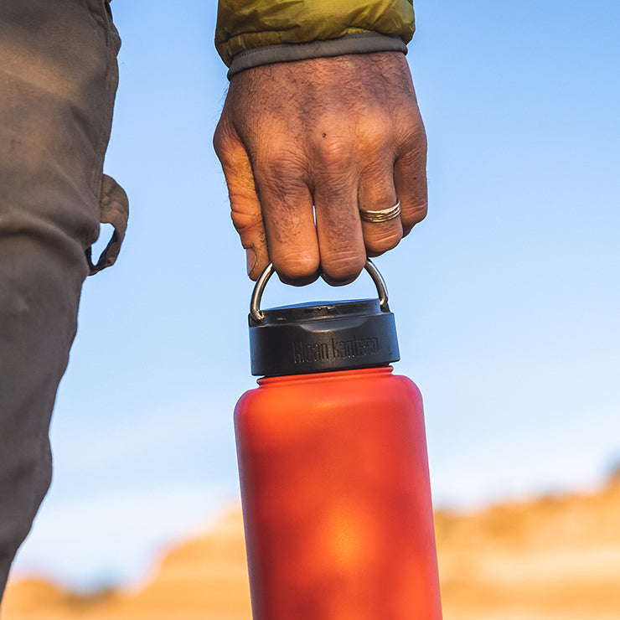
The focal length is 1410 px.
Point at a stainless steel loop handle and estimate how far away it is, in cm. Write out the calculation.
Position in the image: (271, 271)
Opposite edges: (253, 295), (384, 283)
Size in the image = √((384 − 253)² + (295 − 283)²) = 132 px
Actual size ≈ 6.2 cm
Depth = focal length × actual size / size in the image = 1410 × 6.2 / 132 = 66.2 cm
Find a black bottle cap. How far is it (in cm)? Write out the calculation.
Position in the image: (321, 335)
Opposite edges: (250, 340), (395, 330)
Size in the image = √((395 − 250)² + (340 − 330)²) = 145 px
Actual size ≈ 6.7 cm
Depth = focal length × actual size / size in the image = 1410 × 6.7 / 145 = 65.2 cm
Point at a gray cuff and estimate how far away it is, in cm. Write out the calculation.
Position in the image: (317, 49)
Opposite edges: (231, 63), (400, 39)
Size in the image = √((400 − 231)² + (63 − 39)²) = 171 px
Actual size ≈ 7.7 cm
Depth = focal length × actual size / size in the image = 1410 × 7.7 / 171 = 63.5 cm
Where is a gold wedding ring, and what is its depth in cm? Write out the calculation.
Position in the image: (380, 214)
Opposite edges: (360, 217), (400, 211)
Size in the image = √((400 − 360)² + (217 − 211)²) = 40 px
Actual size ≈ 1.8 cm
Depth = focal length × actual size / size in the image = 1410 × 1.8 / 40 = 63.5 cm
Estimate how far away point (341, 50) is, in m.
0.633
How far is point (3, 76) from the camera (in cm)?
54.9
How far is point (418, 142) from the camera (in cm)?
64.3
